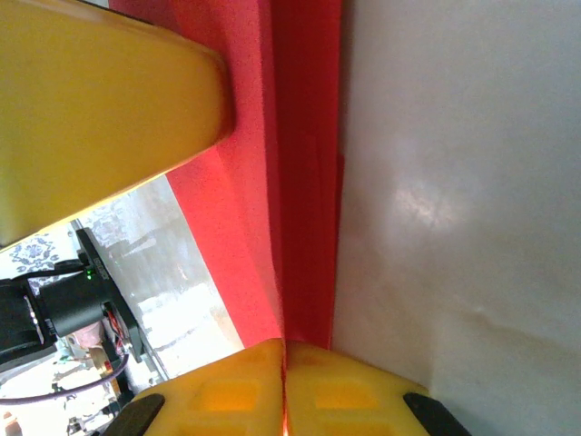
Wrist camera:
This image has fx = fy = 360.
<question>How distant is the folded red paper at (300, 182) from the gripper fingertips? Measure in centimetres.</question>
<answer>5.0</answer>
